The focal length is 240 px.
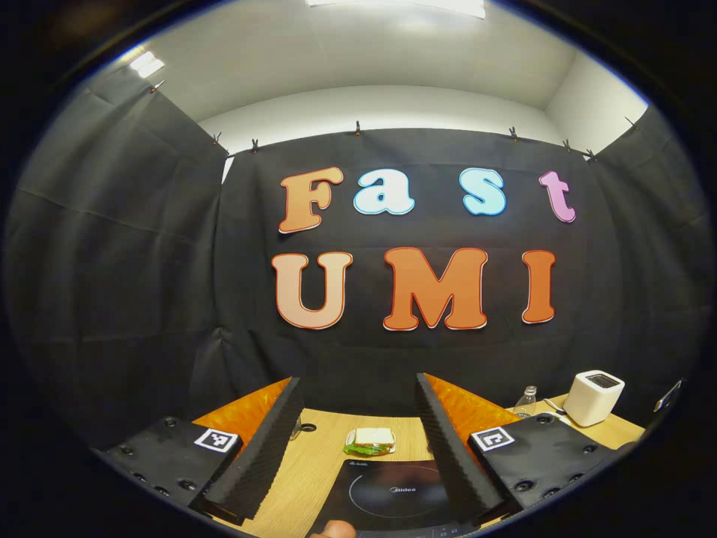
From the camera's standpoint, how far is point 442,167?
838 millimetres

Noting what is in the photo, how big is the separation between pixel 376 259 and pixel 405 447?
2.294ft

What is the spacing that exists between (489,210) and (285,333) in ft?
3.053

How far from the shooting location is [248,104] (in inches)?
82.09

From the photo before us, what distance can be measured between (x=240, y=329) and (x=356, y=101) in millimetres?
2354

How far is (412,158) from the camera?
878 millimetres

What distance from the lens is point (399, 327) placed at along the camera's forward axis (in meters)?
0.769

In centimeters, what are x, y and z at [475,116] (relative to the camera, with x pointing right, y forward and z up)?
(105.5, 152.4, 154.3)

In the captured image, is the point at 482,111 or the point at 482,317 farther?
the point at 482,111

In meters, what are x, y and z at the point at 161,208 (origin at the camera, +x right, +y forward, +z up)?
(-0.712, 0.619, 0.255)

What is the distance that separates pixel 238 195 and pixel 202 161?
11.80 inches

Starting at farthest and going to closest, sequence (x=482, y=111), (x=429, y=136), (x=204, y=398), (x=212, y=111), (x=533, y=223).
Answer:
(x=212, y=111) > (x=482, y=111) > (x=429, y=136) > (x=533, y=223) > (x=204, y=398)

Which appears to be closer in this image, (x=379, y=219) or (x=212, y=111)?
(x=379, y=219)

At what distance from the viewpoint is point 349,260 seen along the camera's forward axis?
0.839 metres

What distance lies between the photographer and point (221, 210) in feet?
3.198

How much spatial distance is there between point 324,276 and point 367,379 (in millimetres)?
457

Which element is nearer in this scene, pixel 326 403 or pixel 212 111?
pixel 326 403

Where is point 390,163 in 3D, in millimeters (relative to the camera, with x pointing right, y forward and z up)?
(133, 894, 496)

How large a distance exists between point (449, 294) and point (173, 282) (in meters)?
0.947

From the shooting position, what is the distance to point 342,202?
35.35 inches

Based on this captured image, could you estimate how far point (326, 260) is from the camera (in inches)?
33.76

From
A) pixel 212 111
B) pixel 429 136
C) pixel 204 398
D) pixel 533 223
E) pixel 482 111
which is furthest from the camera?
pixel 212 111

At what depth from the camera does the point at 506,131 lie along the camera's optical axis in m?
0.903
